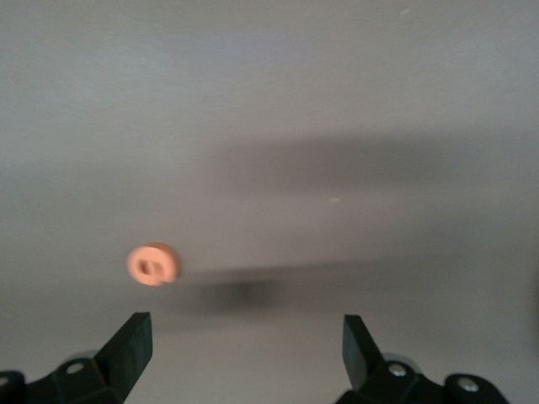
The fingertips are 0.043 metres off the work surface.
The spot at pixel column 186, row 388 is 0.000 metres above the work surface.
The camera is 0.187 metres above the work surface.
